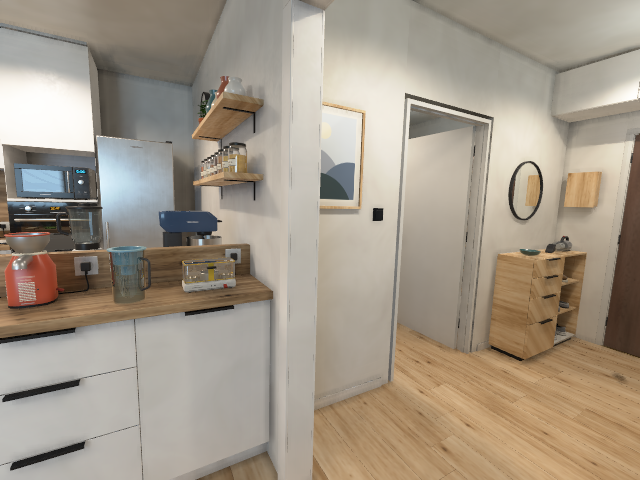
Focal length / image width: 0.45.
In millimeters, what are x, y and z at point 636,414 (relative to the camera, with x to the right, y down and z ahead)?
(2070, 1141, 1968)

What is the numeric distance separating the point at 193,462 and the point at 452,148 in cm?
286.4

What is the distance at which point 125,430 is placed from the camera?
3.938 ft

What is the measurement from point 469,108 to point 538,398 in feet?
7.097

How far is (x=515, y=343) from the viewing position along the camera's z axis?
2.615 m

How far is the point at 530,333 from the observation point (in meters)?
2.547

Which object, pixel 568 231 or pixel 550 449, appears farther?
pixel 568 231

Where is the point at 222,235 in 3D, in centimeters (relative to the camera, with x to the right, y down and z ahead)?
(-76.7, -3.5, 236.6)

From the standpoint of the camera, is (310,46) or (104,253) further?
(104,253)

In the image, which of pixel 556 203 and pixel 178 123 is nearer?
pixel 556 203

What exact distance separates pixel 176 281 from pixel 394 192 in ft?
4.725

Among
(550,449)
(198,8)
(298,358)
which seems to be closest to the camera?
(298,358)

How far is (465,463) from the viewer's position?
155.8 centimetres

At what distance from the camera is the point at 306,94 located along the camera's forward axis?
1.181 meters

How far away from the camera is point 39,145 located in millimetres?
2501

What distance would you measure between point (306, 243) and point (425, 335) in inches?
90.83

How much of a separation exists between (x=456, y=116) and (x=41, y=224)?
3.515 meters

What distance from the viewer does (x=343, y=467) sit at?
59.62 inches

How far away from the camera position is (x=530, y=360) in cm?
262.4

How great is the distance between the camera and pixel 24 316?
3.430ft

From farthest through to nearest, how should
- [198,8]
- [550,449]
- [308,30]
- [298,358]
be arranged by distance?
[198,8] → [550,449] → [298,358] → [308,30]

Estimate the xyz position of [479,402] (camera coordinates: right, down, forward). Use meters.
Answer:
(1.084, 1.104, 2.044)

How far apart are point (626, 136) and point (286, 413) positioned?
3669 mm
